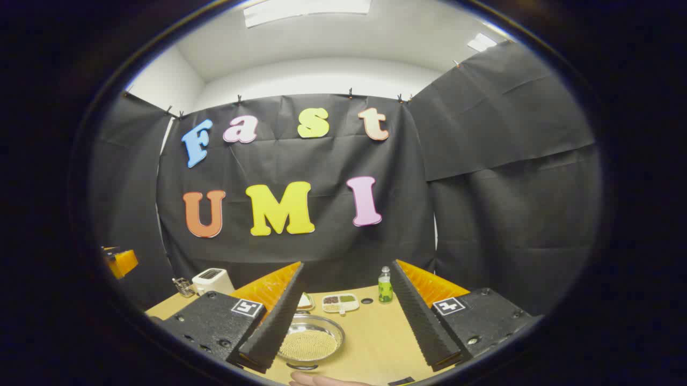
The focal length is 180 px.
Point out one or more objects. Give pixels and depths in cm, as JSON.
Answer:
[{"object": "divided dish", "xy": [340, 303], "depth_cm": 64.8}, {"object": "small green bottle", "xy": [385, 287], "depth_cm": 61.1}]

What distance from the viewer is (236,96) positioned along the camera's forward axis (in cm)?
96.6

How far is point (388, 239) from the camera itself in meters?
1.02

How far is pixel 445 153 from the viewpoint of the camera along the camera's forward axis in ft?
2.91

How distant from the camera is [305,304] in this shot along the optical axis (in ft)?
2.00

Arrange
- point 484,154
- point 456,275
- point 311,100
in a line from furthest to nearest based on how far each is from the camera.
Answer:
point 311,100 → point 456,275 → point 484,154

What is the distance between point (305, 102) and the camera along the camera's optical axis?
1017 mm

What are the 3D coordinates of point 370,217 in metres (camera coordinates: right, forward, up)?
(0.148, 0.996, -0.126)

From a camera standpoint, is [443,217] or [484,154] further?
[443,217]

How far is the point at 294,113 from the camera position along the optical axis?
0.99 meters

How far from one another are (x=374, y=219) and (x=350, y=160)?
1.369 feet

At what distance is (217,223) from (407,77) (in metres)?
2.19

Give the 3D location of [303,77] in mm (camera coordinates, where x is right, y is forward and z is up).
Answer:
(-340, 1076, 1137)

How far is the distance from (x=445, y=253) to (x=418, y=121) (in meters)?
1.05

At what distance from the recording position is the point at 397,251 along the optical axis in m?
1.01

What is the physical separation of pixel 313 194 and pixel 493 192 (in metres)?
0.95

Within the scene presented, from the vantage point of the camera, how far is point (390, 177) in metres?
1.06

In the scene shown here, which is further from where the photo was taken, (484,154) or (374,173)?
(374,173)
